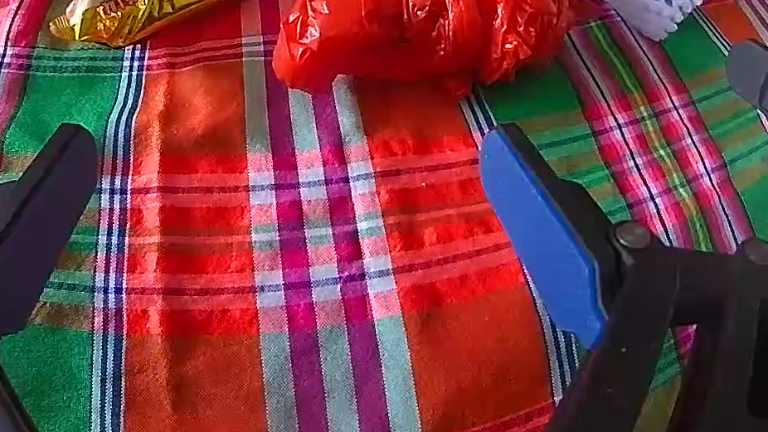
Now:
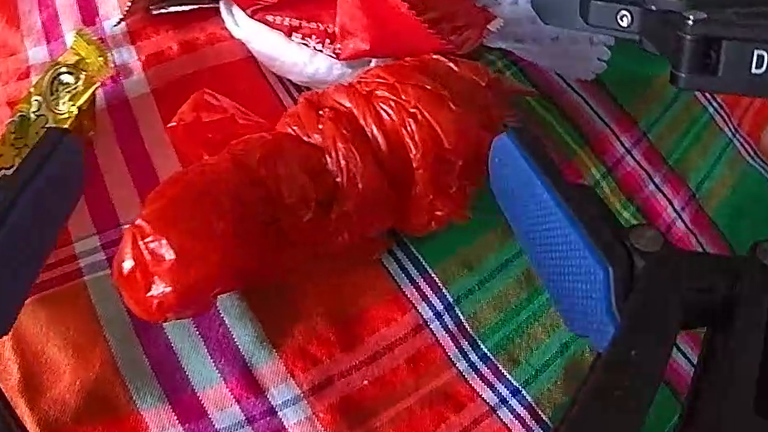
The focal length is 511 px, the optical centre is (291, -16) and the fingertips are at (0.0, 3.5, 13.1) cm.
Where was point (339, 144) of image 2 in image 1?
out of view
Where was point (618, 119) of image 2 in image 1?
[672, 81]
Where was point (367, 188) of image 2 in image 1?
[465, 13]
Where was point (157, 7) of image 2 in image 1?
out of view
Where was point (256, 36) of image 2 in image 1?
out of view
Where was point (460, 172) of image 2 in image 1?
[528, 18]
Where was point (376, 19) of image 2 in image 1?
out of view
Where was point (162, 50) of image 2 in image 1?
out of view
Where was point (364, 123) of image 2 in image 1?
out of view
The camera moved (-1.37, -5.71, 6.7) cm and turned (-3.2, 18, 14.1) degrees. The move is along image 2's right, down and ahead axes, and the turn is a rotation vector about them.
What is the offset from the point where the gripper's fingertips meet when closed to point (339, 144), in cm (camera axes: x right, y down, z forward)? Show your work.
In image 1: out of view, so can't triangulate
Estimated depth ~ 11.6 cm
Right of the camera ~ 1.1 cm
Down from the camera ~ 3.8 cm
From the fingertips = (right, down, depth) - fingertips = (1.1, 3.8, 11.6) - (0.0, 3.5, 13.1) = (1.1, 0.3, -1.5) cm
Would closing now pinch that exact spot? yes
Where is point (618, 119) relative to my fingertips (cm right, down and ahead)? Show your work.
In image 1: (672, 81)
Lens distortion: too large to triangulate
Estimated depth ~ 17.0 cm
Right of the camera ~ 13.2 cm
Down from the camera ~ 5.4 cm
From the fingertips = (right, down, depth) - fingertips = (13.2, 5.4, 17.0) - (0.0, 3.5, 13.1) = (13.2, 1.9, 3.9) cm
Would closing now pinch that exact spot? no
